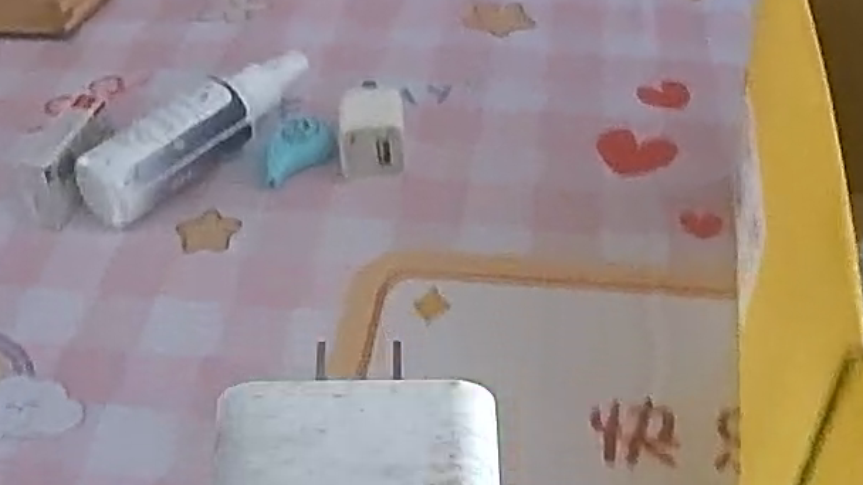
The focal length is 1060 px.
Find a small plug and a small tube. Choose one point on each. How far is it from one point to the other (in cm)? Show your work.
Small plug: pixel (376, 129), depth ≈ 42.0 cm
Small tube: pixel (60, 165), depth ≈ 42.2 cm
Gap in the image plane ≈ 13.0 cm
Depth gap = 42.2 - 42.0 = 0.2 cm
Distance = √(gap in the image plane² + depth gap²) = √(13.0² + 0.2²) = 13.0 cm
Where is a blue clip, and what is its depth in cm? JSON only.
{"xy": [294, 151], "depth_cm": 43.8}
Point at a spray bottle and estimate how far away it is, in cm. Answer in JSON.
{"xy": [185, 143], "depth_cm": 42.3}
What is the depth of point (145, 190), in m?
0.414
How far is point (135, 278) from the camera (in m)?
0.404
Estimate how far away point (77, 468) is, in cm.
33.8
